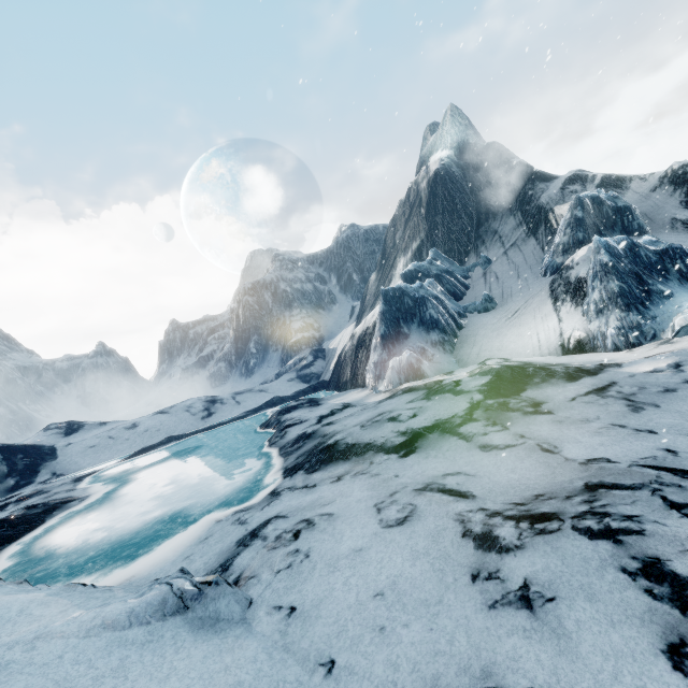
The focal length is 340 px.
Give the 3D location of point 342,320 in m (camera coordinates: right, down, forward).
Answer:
(-0.31, -4.41, 65.62)

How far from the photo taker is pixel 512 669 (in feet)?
10.7

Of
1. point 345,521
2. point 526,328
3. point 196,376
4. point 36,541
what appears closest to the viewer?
point 345,521

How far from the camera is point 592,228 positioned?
2538cm

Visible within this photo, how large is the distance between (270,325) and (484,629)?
6649cm

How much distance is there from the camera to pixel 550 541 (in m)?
4.65

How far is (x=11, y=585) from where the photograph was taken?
684cm

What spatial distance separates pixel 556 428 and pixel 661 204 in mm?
28772

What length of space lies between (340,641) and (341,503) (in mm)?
3901

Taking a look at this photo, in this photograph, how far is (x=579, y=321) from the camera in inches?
749

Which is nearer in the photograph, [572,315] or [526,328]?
[572,315]

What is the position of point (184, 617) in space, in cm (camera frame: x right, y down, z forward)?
(-233, 399, 502)

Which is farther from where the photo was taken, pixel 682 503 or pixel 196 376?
pixel 196 376

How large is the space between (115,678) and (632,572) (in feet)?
19.5

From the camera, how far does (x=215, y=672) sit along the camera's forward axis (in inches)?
155

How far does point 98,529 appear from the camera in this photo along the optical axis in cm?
1327

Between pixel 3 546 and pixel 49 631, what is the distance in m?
12.9

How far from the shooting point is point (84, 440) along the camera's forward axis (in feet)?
105

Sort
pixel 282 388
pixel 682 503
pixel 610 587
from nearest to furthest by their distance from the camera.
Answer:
pixel 610 587
pixel 682 503
pixel 282 388

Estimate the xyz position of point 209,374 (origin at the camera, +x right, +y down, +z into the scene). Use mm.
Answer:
(-26816, 6090, 68375)

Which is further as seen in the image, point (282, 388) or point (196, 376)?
point (196, 376)

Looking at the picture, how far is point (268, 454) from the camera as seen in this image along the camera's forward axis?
1667 centimetres

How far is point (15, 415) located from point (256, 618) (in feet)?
272
